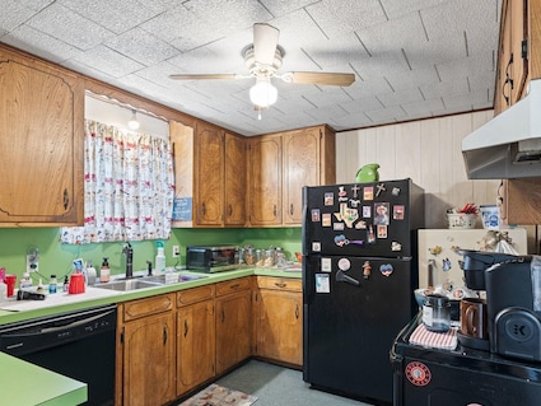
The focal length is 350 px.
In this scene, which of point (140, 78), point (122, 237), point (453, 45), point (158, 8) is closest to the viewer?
point (158, 8)

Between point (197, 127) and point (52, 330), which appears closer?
point (52, 330)

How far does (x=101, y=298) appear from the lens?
202cm

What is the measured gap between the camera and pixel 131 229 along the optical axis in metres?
2.96

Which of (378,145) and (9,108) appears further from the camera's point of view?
(378,145)

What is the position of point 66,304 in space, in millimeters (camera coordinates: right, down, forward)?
(-1094, 553, 1859)

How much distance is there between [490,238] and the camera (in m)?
2.21

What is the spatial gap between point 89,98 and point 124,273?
4.54 feet

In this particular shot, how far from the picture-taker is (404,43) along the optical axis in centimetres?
199

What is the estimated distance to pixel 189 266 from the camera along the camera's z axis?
3284 mm

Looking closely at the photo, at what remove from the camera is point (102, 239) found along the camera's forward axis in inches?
108

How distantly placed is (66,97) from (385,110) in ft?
7.92

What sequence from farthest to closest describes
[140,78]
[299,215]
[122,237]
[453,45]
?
1. [299,215]
2. [122,237]
3. [140,78]
4. [453,45]

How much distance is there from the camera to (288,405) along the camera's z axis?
7.92 feet

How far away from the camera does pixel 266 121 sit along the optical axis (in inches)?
133

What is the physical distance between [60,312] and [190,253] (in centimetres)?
147

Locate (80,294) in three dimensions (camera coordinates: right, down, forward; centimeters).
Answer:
(-115, 56, 210)

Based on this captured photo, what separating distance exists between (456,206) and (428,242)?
35.5 inches

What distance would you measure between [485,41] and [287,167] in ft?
6.63

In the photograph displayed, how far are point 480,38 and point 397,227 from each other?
1.20 m

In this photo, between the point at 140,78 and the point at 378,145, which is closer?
the point at 140,78

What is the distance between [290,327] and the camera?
3031mm

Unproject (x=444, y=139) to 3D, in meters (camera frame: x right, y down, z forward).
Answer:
(1.59, -0.57, 3.18)
